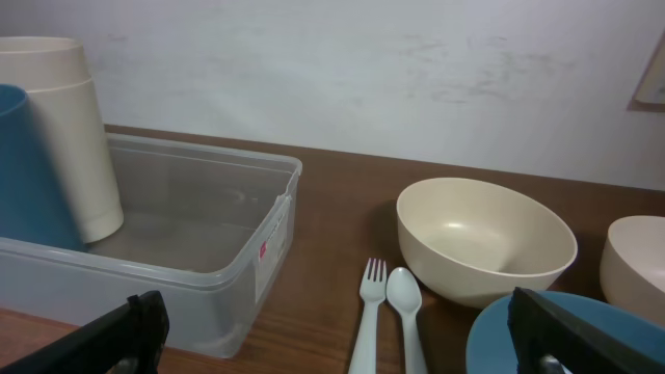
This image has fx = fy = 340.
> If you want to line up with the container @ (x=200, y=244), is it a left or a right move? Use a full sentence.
In this image, the container @ (x=200, y=244) sits on the gripper's left.
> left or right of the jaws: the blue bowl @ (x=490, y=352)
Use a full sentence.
The lateral correction needed for the blue bowl @ (x=490, y=352) is to the right.
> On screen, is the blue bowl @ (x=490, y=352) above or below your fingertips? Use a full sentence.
The blue bowl @ (x=490, y=352) appears below the fingertips in the image.
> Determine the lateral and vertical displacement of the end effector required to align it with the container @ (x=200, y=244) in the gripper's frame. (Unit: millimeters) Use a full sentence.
The gripper should go 149 mm to the left and 148 mm down.
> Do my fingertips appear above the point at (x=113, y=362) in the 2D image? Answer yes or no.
Yes.
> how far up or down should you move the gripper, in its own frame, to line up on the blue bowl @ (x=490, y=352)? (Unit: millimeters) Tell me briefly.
Shift 126 mm down.
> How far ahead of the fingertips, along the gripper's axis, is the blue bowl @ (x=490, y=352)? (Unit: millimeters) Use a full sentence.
The forward offset of the blue bowl @ (x=490, y=352) from the gripper's fingertips along the gripper's axis is 88 mm.
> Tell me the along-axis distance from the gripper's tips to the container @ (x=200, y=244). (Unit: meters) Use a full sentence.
In the pointing direction, the distance still to close between the jaws and the container @ (x=200, y=244) is 0.247 m.
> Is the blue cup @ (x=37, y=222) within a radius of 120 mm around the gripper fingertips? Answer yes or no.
no
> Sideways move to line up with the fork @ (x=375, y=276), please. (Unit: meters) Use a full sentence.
Lining my fingers up with the fork @ (x=375, y=276) takes a sideways move of 0.046 m to the right.
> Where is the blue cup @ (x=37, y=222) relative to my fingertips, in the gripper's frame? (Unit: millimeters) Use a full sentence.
Go 238 mm to the left, 69 mm down and 161 mm forward.
